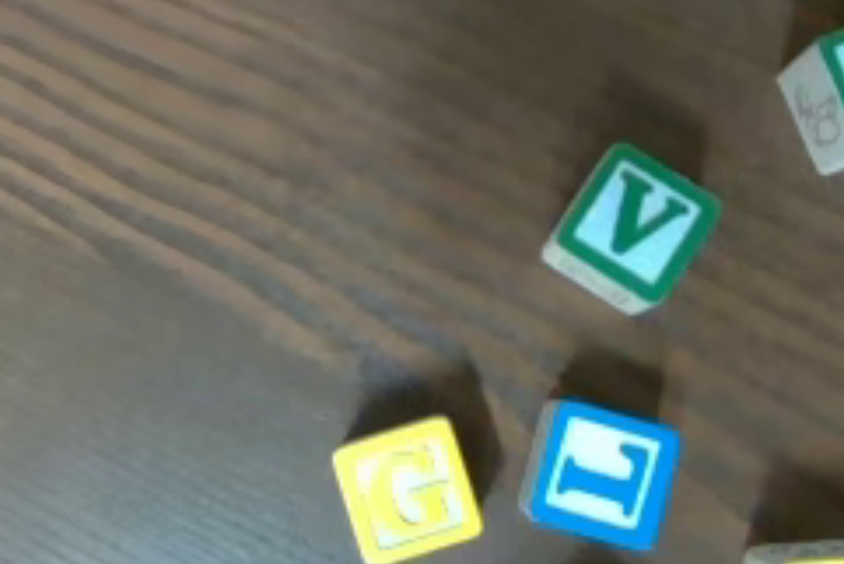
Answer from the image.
### Could you work out the distance between the yellow block located at (x=400, y=467) and the blue block located at (x=600, y=467)? Round it. Say it as you would aloud.
five centimetres

### How wide must the gripper open to fit around the yellow block located at (x=400, y=467)? Round it. Say it as you would aloud.
three centimetres

### Can I get the width of the blue block located at (x=600, y=467)? Round it. Say it as you would aloud.
three centimetres

